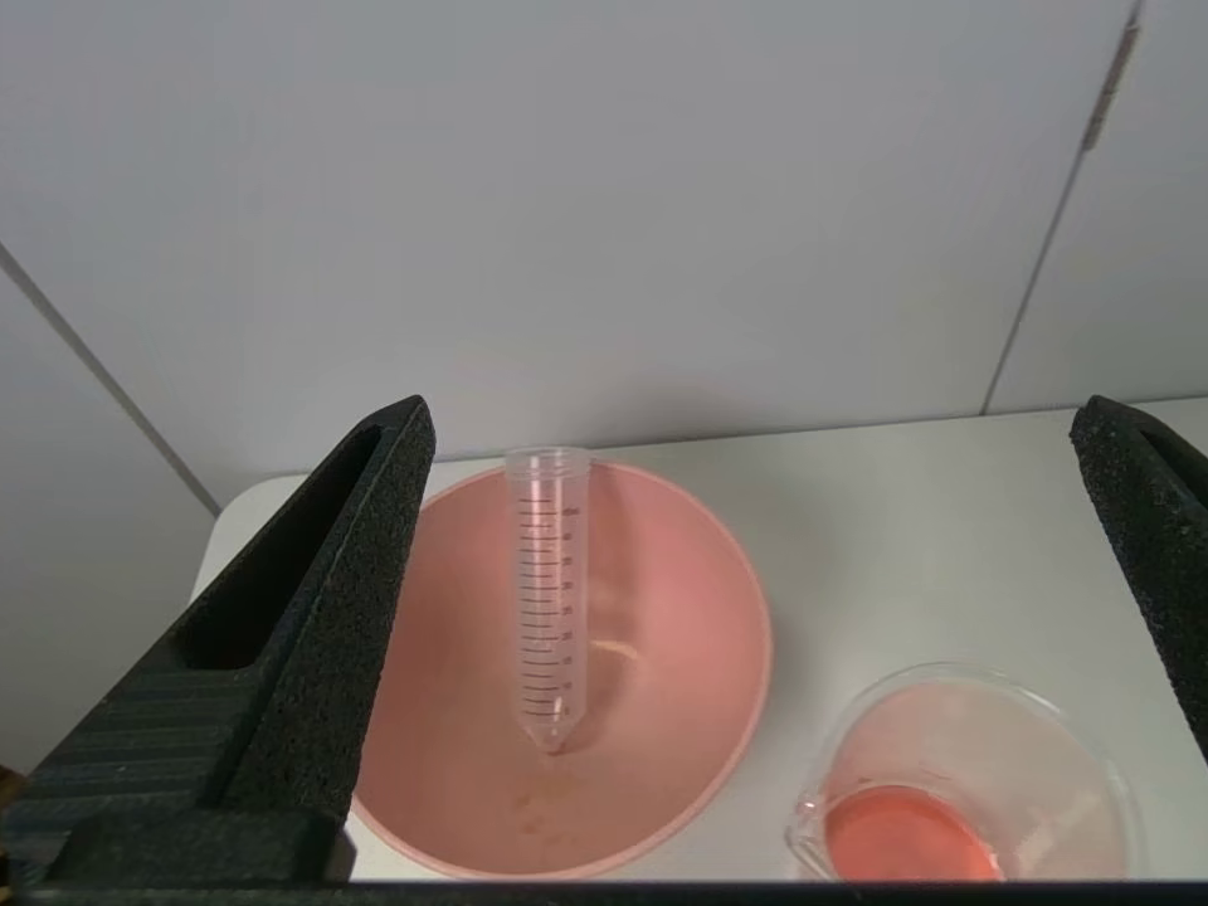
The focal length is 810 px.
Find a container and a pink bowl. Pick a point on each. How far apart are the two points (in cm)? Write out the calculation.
Container: pixel (974, 780), depth ≈ 29.2 cm
Pink bowl: pixel (678, 631), depth ≈ 32.2 cm
Gap in the image plane ≈ 11.7 cm
Depth gap = 32.2 - 29.2 = 3.0 cm
Distance = √(gap in the image plane² + depth gap²) = √(11.7² + 3.0²) = 12.1 cm
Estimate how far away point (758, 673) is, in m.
0.260
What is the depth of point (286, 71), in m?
0.251
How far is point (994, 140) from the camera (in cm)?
29.5
